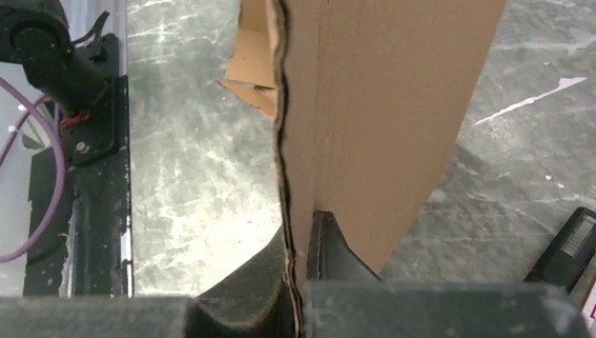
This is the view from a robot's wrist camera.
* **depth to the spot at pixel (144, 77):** 56.7 centimetres
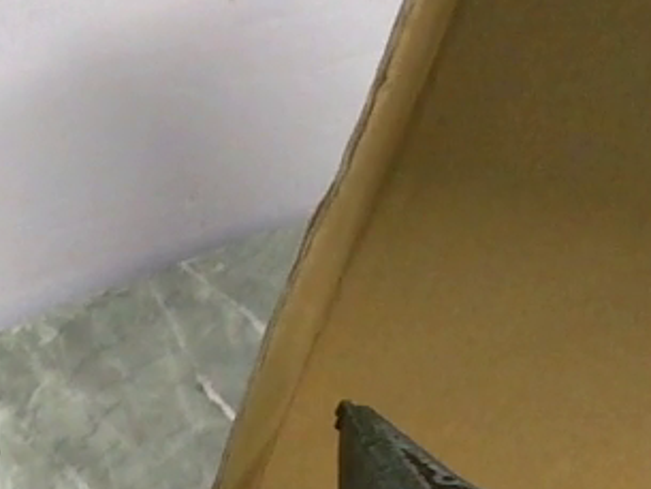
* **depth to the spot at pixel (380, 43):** 36.7 centimetres
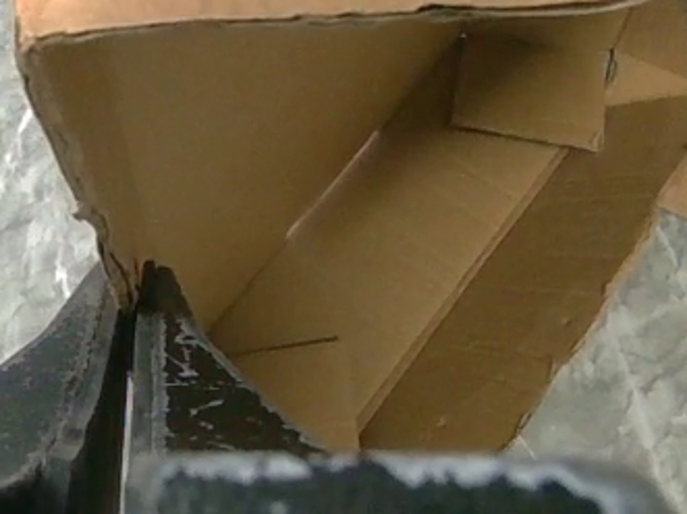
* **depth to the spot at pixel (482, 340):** 29.8 centimetres
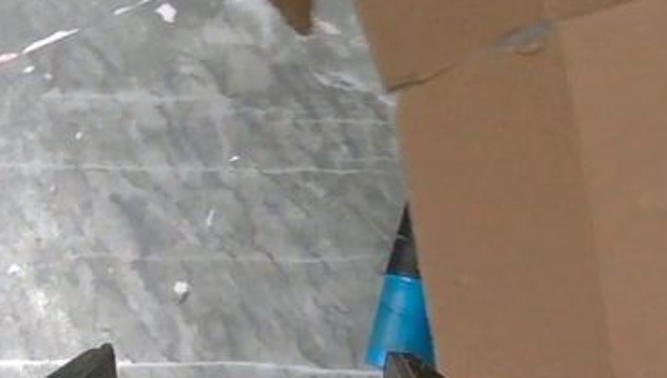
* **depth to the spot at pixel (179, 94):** 31.1 centimetres
